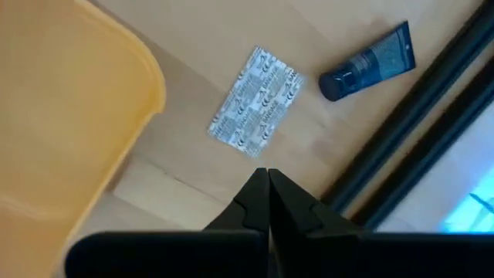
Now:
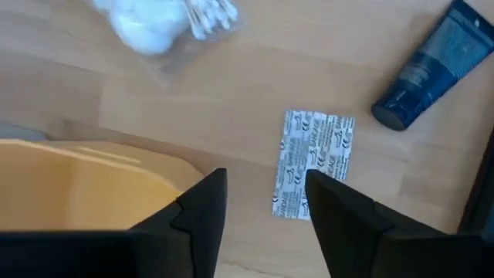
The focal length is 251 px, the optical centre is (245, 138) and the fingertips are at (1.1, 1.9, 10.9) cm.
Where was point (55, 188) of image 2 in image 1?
out of view
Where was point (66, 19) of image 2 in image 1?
out of view
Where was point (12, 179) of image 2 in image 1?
out of view
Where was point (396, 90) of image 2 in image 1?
[344, 69]
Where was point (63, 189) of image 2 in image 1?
out of view
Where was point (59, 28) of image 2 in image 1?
out of view
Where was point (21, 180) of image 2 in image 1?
out of view
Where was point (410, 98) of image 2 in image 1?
[351, 78]
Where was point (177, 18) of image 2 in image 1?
out of view
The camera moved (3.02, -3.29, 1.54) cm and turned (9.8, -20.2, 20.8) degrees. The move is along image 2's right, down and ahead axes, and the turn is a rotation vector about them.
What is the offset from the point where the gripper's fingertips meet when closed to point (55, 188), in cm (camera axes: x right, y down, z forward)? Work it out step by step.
In image 1: out of view, so can't triangulate
Depth ≈ 20.9 cm
Right of the camera ≈ -16.0 cm
Down from the camera ≈ 4.2 cm
From the fingertips = (right, down, depth) - fingertips = (-16.0, 4.2, 20.9) - (1.1, 1.9, 10.9) = (-17.1, 2.3, 10.0) cm
Would the fingertips close on that exact spot? no
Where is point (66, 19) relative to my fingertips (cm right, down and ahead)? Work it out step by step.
In image 1: out of view, so can't triangulate
Depth ≈ 20.9 cm
Right of the camera ≈ -15.1 cm
Down from the camera ≈ -10.0 cm
From the fingertips = (right, down, depth) - fingertips = (-15.1, -10.0, 20.9) - (1.1, 1.9, 10.9) = (-16.2, -11.9, 10.0) cm
Would the fingertips close on that exact spot? no
